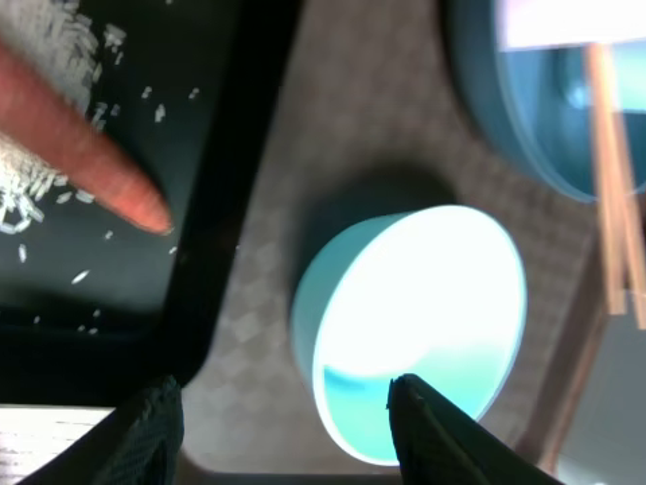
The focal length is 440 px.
Suppose the image is mirrored across its vertical midline. Is the blue dish seen at (513, 127) then right or left of centre? Answer: left
Shifting the gripper to the camera's left: is that moving closer to the light blue cup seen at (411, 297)? Answer: no
